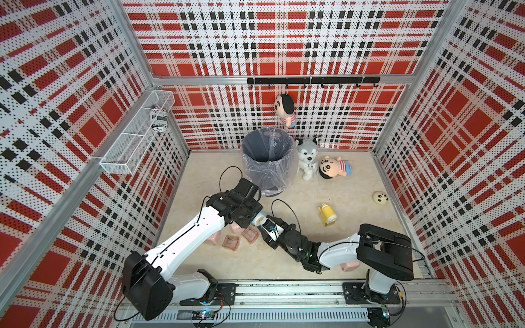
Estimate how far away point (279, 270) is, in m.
0.815
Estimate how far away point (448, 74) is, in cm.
76.8
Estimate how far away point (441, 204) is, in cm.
80.6
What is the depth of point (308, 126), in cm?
117.7
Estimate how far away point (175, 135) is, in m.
1.136
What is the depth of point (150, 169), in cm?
92.4
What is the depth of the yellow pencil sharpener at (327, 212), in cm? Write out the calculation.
Real size ~ 8.9 cm
Edges: (324, 202), (330, 222)
Apparent size = sqrt((330 - 324)**2 + (222 - 202)**2) = 21 px
Focal length ~ 200 px
Distance from the camera = focal length * real size / apparent size = 200 * 8.9 / 21 = 84.8 cm
